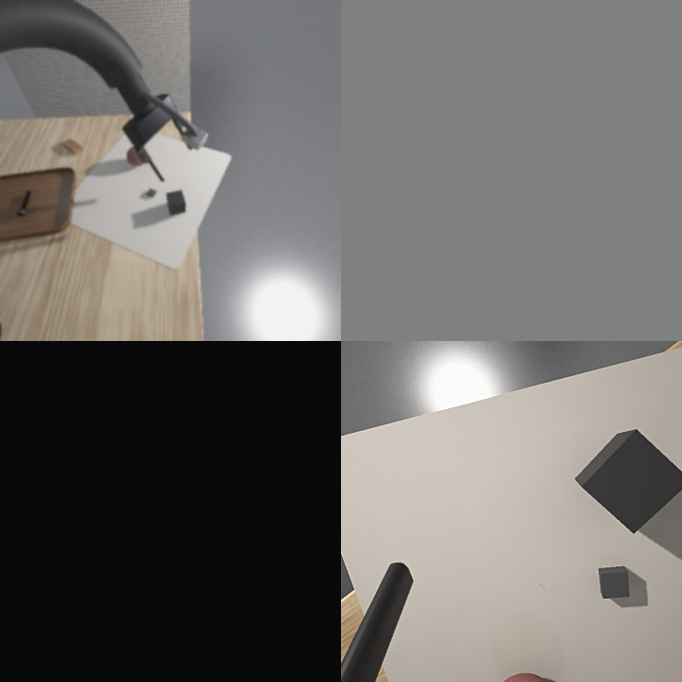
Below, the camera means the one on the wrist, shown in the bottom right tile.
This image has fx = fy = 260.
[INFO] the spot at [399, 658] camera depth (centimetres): 23.5
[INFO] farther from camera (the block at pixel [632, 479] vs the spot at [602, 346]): spot at [602, 346]
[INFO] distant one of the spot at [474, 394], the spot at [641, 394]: spot at [474, 394]
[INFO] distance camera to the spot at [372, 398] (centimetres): 96.9
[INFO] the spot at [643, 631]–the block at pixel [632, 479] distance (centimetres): 12.9
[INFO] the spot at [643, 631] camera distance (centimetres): 19.7
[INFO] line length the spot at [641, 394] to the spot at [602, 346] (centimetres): 83.3
